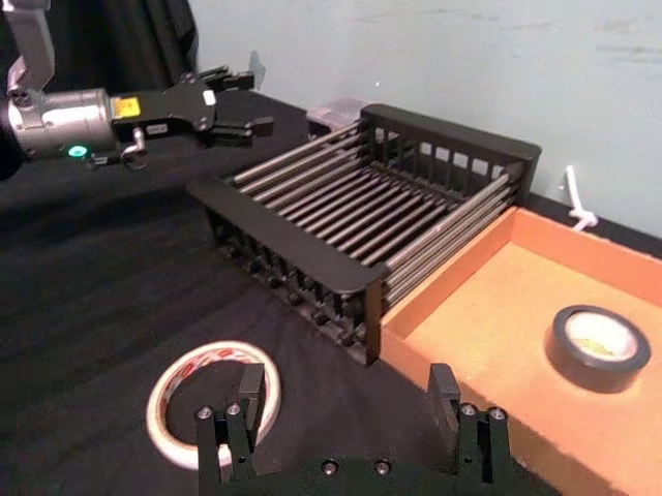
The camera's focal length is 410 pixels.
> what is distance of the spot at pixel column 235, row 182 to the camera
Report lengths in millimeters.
396mm
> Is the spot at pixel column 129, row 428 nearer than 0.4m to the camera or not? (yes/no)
yes
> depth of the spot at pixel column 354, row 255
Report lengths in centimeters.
40cm
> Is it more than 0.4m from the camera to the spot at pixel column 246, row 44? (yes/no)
yes
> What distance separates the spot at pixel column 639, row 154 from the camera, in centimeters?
39cm
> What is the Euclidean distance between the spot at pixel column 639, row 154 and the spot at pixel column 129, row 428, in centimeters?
50cm
